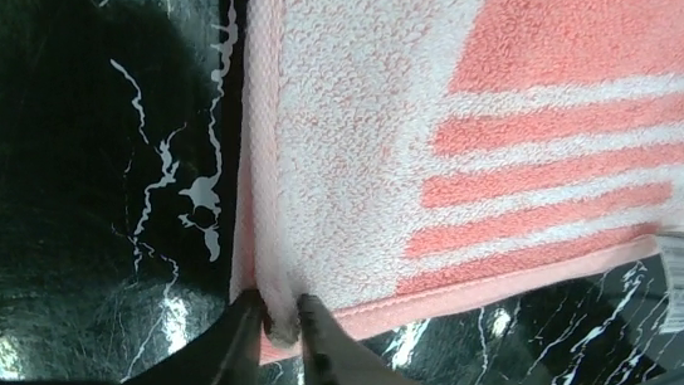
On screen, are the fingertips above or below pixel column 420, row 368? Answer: above
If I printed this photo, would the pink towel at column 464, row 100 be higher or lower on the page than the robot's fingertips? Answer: higher
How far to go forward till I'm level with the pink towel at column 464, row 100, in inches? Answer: 1.6
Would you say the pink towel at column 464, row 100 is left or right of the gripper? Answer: right
